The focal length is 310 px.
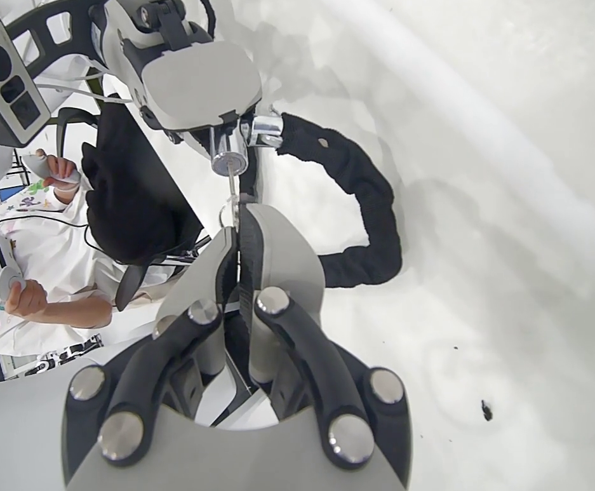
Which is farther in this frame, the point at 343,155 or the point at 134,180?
the point at 134,180

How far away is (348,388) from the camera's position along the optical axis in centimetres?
6.8

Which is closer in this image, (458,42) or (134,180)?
(458,42)

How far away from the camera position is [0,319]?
0.617 m

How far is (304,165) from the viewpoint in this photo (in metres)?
0.257

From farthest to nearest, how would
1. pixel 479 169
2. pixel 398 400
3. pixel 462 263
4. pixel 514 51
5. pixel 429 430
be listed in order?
pixel 429 430 → pixel 462 263 → pixel 479 169 → pixel 514 51 → pixel 398 400

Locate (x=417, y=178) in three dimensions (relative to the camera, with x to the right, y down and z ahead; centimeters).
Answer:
(7.4, -4.2, 19.9)

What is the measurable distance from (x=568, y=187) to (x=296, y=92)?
18.3 centimetres

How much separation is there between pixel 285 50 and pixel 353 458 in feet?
0.843

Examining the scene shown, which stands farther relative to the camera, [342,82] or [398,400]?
[342,82]

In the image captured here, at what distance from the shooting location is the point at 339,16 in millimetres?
150

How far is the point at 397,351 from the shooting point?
259 mm

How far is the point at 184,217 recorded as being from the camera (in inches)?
25.97

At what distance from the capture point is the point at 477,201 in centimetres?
18.2

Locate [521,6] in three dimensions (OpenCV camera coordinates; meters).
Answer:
(0.084, -0.088, 0.112)

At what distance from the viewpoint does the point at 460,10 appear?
0.123m

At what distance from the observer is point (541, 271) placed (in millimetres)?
172

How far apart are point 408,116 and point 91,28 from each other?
22.9cm

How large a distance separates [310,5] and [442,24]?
11.6 cm

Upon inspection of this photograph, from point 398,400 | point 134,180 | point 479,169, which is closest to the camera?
point 398,400

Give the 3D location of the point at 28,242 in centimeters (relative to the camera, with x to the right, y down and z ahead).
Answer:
(-67.9, -0.3, 65.7)

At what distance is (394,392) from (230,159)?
0.385 feet

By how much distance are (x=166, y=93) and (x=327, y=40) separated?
12.9 cm
